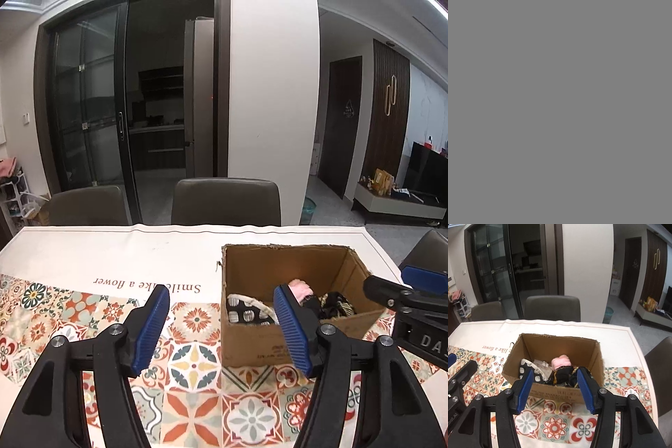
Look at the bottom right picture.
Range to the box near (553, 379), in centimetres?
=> roughly 29.6 centimetres
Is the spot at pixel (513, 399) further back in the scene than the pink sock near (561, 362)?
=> no
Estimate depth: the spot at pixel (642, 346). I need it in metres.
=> roughly 1.412 metres
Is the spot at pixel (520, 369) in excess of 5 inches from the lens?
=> yes
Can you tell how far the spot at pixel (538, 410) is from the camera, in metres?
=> roughly 0.272 metres
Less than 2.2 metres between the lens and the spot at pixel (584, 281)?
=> yes
